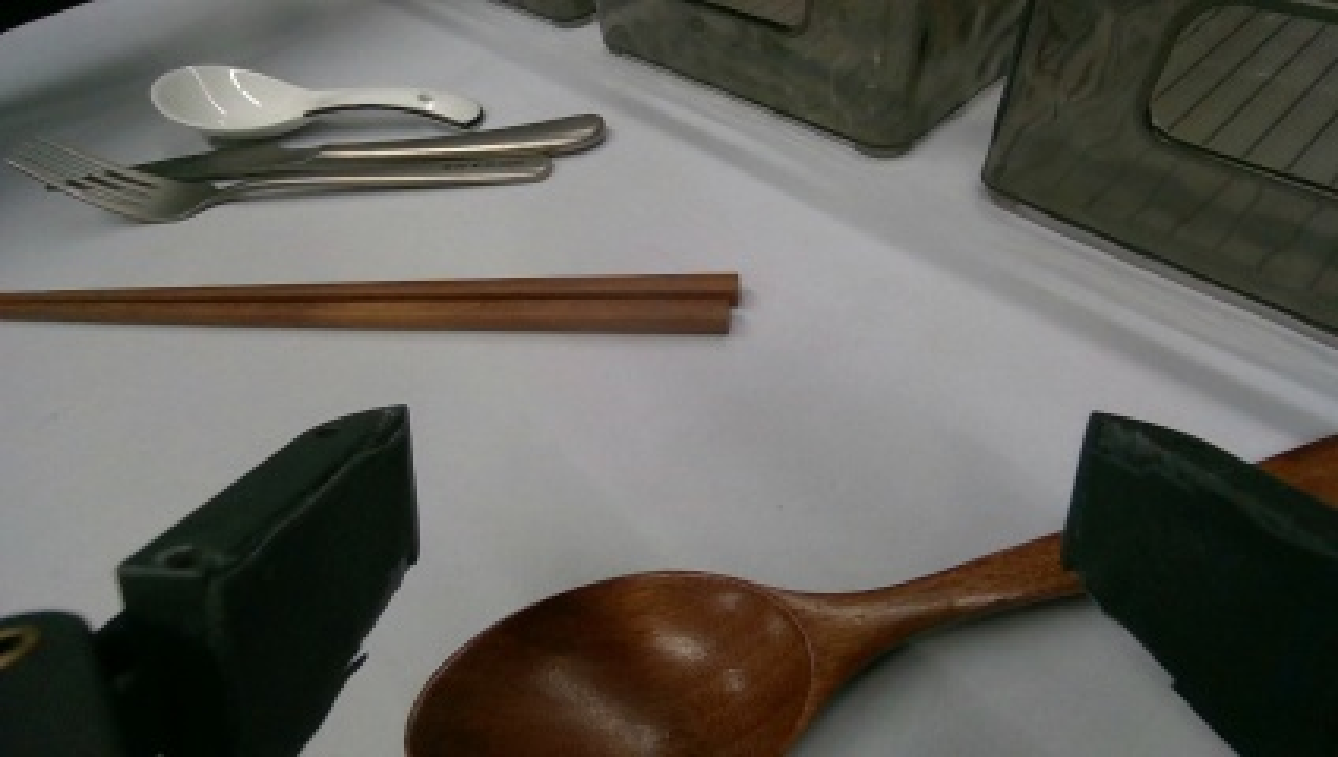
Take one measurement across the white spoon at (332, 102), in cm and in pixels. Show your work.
Actual size: about 12.7 cm
Endpoints: (156, 102), (474, 102)
Apparent size = 474 - 156 = 318 px
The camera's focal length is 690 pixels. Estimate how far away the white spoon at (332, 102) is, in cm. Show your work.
Distance = focal length * actual size / apparent size = 690 * 12.7 / 318 = 27.6 cm
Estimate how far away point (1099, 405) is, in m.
0.145
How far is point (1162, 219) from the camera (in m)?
0.160
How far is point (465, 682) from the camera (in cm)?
11.1
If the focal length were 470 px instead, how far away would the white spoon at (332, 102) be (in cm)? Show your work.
Distance = focal length * actual size / apparent size = 470 * 12.7 / 318 = 18.8 cm
